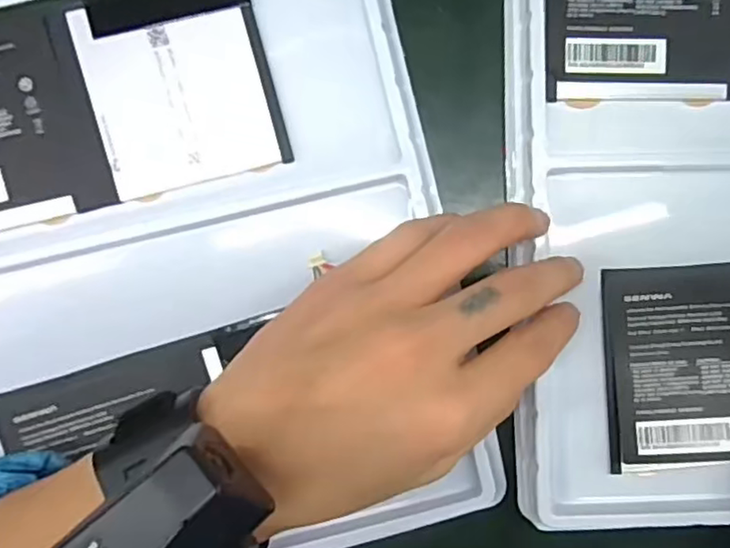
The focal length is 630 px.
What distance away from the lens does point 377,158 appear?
0.939ft

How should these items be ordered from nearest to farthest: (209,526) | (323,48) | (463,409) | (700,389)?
(209,526) < (463,409) < (700,389) < (323,48)

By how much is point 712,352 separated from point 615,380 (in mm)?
43

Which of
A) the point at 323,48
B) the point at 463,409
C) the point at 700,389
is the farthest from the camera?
the point at 323,48

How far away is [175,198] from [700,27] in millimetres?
242

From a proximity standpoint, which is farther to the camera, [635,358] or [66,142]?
[66,142]

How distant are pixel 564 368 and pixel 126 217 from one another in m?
0.21

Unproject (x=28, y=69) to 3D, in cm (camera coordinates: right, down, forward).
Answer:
(-14.1, -8.7, 30.5)

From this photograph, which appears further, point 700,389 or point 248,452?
point 700,389

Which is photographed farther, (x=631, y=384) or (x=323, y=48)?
(x=323, y=48)

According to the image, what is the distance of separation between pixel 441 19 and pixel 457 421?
0.623 ft

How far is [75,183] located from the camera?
11.99 inches

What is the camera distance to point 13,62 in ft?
1.00

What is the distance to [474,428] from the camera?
0.20 m

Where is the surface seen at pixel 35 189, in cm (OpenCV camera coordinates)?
(-14.1, -3.6, 30.8)

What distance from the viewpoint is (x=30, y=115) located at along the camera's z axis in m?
0.30

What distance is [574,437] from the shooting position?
0.885ft

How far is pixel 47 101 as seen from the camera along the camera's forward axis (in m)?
0.30

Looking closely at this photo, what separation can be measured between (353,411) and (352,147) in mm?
132

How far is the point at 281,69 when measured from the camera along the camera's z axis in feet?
0.97

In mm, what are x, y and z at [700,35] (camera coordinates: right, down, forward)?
(145, -102, 256)

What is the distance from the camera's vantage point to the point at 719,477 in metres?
0.26

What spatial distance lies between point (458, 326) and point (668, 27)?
165mm
